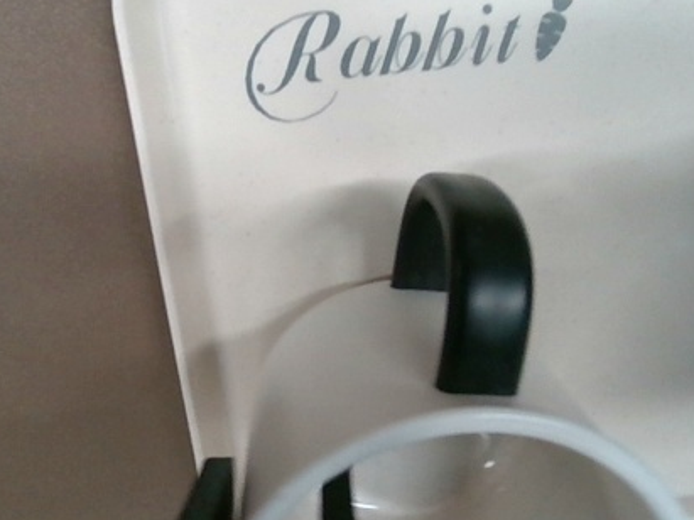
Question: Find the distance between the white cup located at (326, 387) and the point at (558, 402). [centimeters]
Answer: approx. 5.1 centimeters

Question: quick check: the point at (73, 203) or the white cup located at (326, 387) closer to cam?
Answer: the white cup located at (326, 387)

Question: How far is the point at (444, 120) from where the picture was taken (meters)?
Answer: approx. 0.183 meters

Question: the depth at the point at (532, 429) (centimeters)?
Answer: approx. 12.3 centimeters

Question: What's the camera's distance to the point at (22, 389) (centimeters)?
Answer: approx. 19.9 centimeters

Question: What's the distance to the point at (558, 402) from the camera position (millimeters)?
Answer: approx. 144 millimeters

